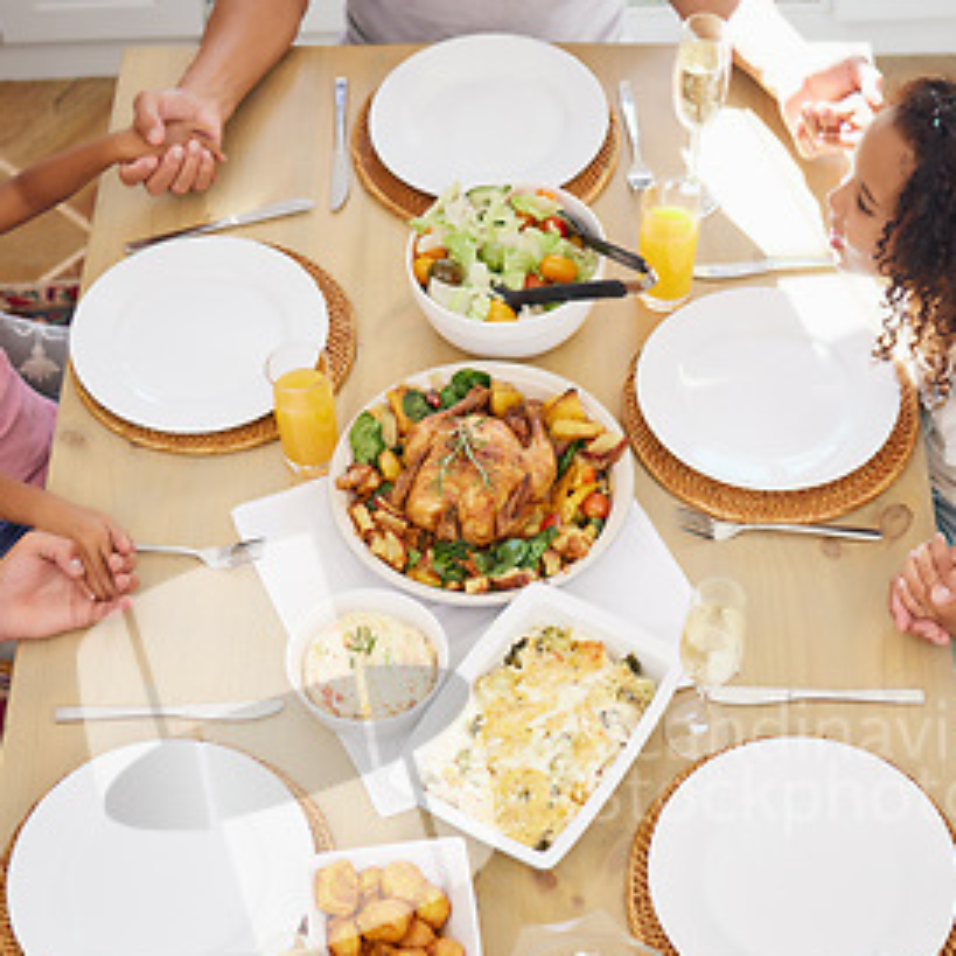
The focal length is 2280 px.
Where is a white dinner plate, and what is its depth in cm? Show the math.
Position in the image: (803, 877)
Opposite edges: (653, 842), (954, 908)
Apparent size = √((954 − 653)² + (908 − 842)²) = 308 px
True size ≈ 28.5 cm
Distance from the camera = focal length × true size / apparent size = 2280 × 28.5 / 308 = 211.0 cm
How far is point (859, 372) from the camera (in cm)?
244.8
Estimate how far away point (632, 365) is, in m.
2.496
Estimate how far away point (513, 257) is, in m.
2.436
